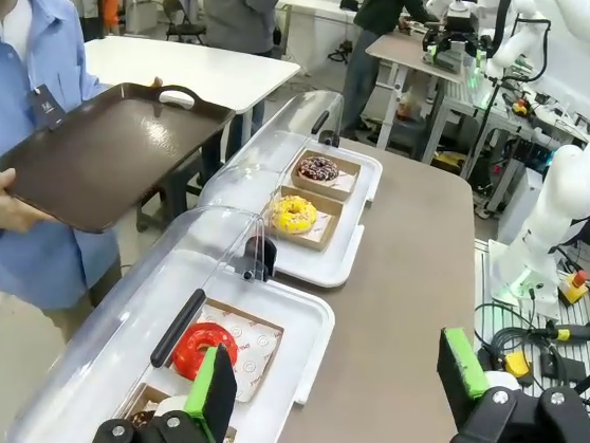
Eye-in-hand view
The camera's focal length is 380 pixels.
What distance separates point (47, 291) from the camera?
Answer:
The camera is 25.1 inches from point (47, 291).
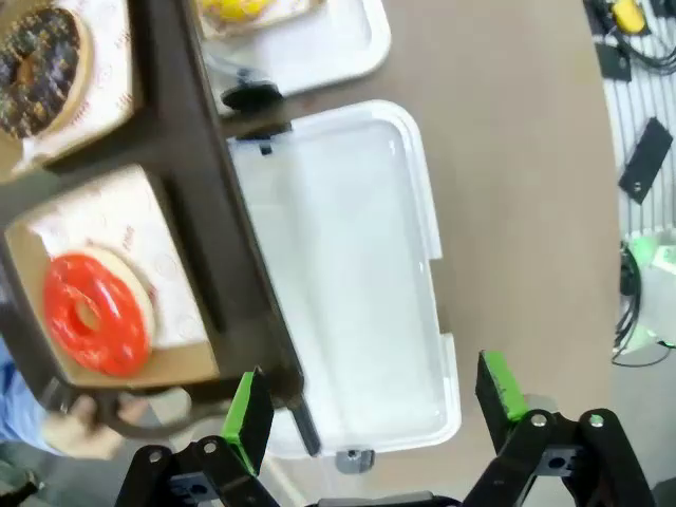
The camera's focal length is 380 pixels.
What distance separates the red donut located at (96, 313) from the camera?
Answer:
The camera is 8.4 inches from the red donut located at (96, 313).
